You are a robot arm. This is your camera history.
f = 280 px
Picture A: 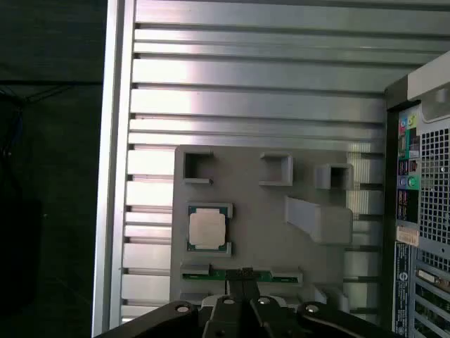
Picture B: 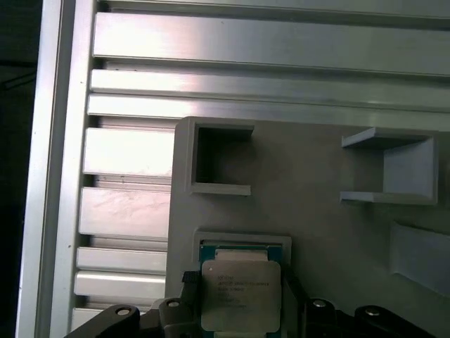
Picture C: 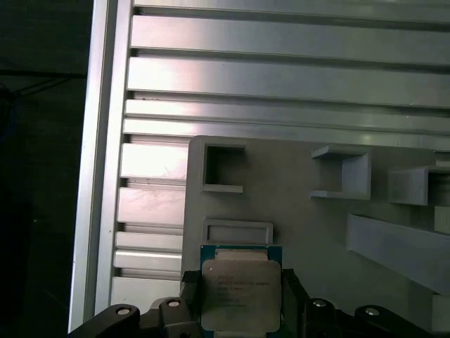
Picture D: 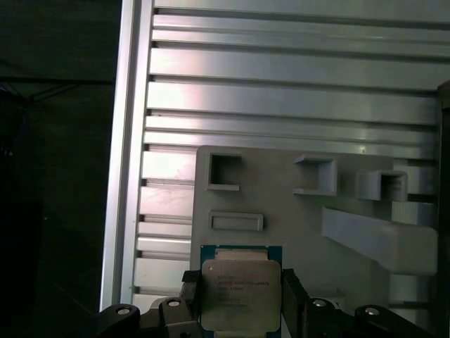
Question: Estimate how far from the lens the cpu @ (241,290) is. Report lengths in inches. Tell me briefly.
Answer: About 5.8 inches.

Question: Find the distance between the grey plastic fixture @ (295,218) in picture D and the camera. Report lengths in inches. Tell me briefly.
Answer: 11.9 inches from the camera.

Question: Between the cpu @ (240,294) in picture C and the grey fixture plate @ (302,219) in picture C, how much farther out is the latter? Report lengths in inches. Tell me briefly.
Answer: The grey fixture plate @ (302,219) in picture C is 3.7 inches farther back.

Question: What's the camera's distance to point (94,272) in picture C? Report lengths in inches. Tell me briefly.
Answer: That's 9.8 inches.

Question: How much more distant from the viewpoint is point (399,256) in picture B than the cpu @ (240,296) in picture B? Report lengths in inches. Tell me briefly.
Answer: Close to 0.9 inches.

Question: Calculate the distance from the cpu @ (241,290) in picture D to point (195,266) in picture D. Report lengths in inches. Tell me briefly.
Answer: Somewhere around 6.4 inches.

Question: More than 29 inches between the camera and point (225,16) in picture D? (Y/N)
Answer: N.

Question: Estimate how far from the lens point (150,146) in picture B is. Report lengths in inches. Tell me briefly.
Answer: 7.3 inches or so.

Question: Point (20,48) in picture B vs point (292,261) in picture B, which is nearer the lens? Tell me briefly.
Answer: It's point (292,261) in picture B.

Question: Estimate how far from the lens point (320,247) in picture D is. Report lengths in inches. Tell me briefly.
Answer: 11.9 inches or so.

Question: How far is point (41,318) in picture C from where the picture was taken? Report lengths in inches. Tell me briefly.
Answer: The depth is 42.3 inches.

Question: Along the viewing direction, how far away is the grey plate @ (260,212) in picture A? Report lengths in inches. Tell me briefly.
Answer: Roughly 13.8 inches.

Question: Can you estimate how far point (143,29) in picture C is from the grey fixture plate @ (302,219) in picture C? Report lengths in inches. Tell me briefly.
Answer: Somewhere around 8.8 inches.

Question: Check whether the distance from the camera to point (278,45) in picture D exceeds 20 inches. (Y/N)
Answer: N.

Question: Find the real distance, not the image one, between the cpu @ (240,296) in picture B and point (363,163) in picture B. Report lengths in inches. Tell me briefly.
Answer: Around 4.4 inches.

